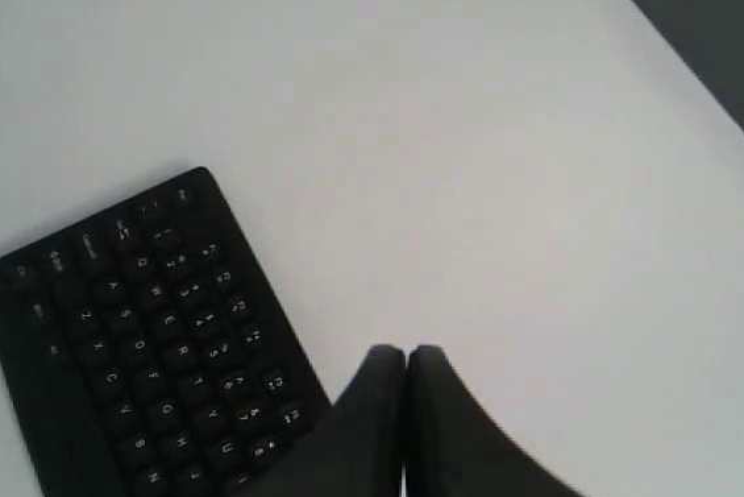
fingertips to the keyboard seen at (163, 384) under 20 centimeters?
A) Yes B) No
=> B)
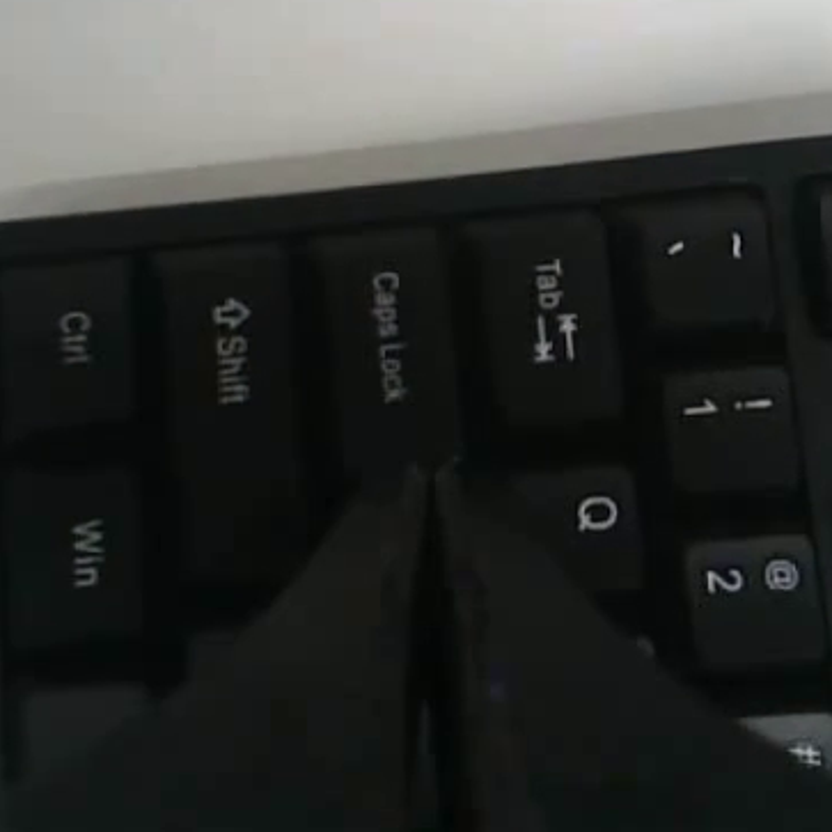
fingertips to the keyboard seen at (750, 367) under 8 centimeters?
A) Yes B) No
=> A)
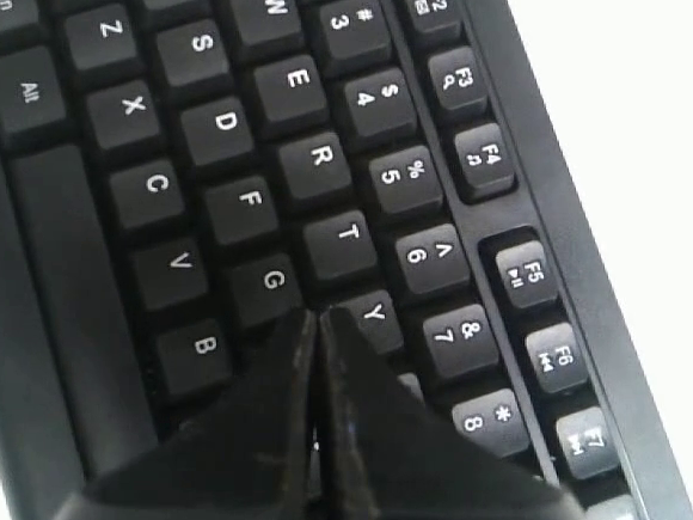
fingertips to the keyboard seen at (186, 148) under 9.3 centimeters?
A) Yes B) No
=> A)
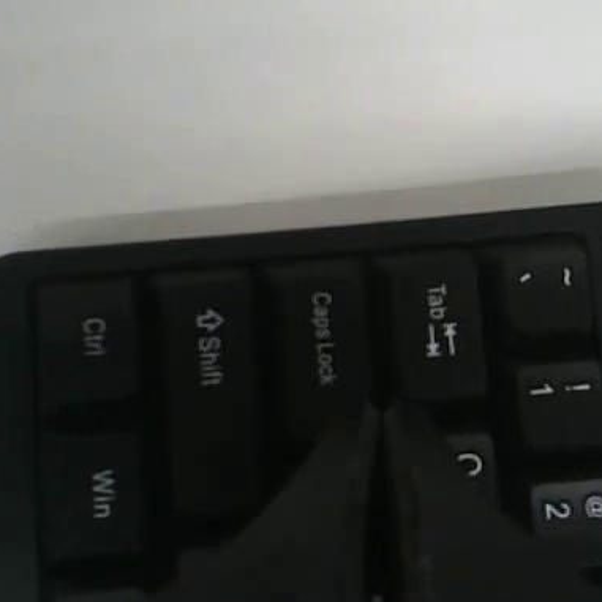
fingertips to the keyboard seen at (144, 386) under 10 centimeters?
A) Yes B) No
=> A)
